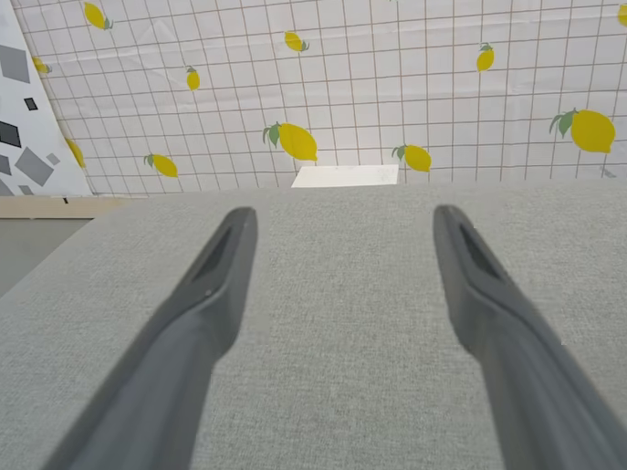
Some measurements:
Camera-to-point (4, 252) range? around 119.4 cm
Compare point (357, 112) with point (190, 167): which one is closer to the camera? point (357, 112)
the depth at point (97, 197)? around 120.2 cm
Is point (284, 387) located more distant from the camera compared to point (209, 93)? nope
From the camera, how far is point (301, 426)? around 24.0 cm
